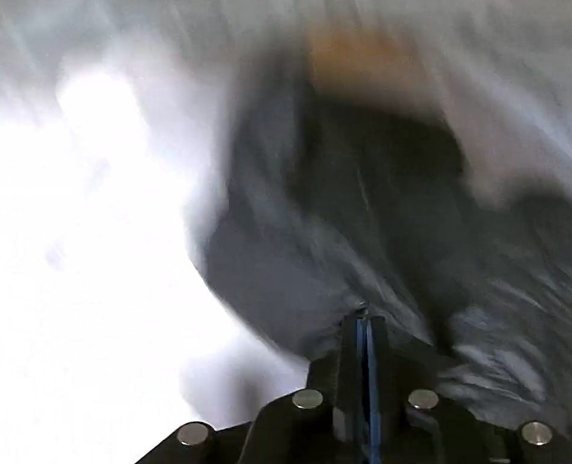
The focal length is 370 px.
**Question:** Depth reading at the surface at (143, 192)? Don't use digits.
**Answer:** Twenty-two centimetres

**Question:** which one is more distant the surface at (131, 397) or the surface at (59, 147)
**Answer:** The surface at (59, 147)

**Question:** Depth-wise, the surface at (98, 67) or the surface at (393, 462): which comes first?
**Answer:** The surface at (393, 462)

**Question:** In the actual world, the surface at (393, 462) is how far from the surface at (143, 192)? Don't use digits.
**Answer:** Twenty-one centimetres

